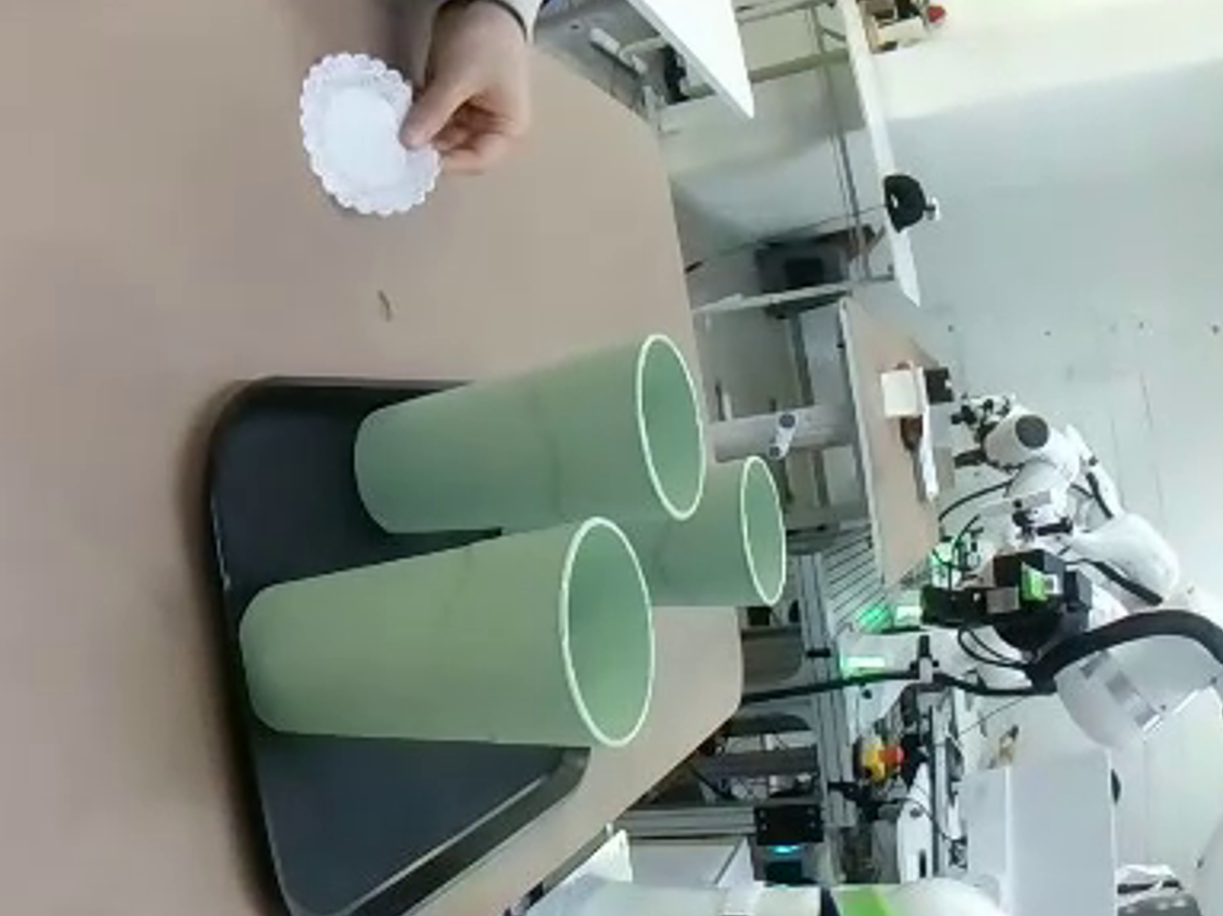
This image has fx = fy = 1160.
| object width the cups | 7.3 cm |
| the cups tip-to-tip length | 17.0 cm |
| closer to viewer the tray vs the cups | the cups |
